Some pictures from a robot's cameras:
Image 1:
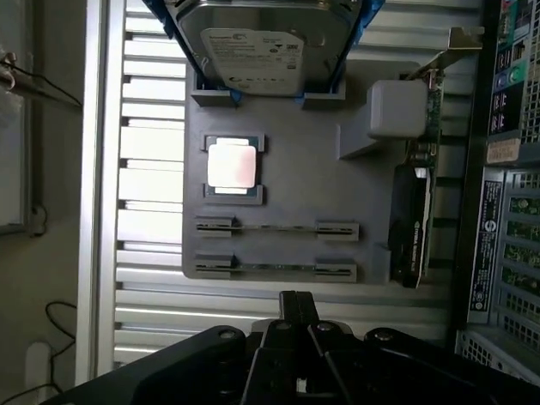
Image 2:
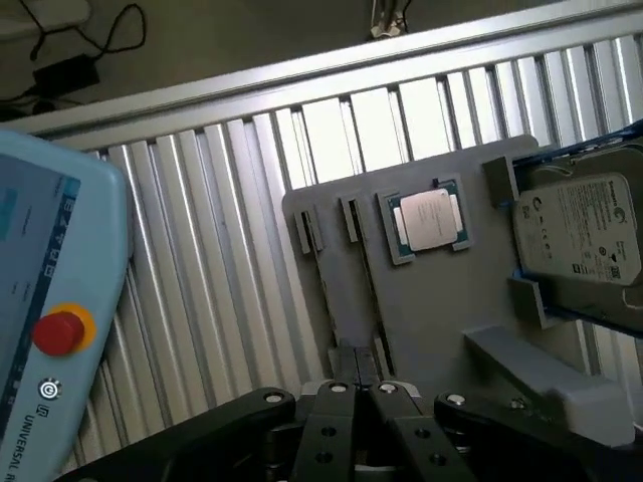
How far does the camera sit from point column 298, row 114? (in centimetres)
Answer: Around 32.6 cm
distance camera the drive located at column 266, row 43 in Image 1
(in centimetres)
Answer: Around 20.4 cm
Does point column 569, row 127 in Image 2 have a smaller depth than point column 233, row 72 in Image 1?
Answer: No
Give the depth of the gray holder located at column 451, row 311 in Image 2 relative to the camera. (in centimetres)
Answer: Around 31.7 cm
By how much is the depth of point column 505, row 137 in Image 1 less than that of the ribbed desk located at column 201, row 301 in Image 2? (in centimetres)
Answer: 5.1 cm
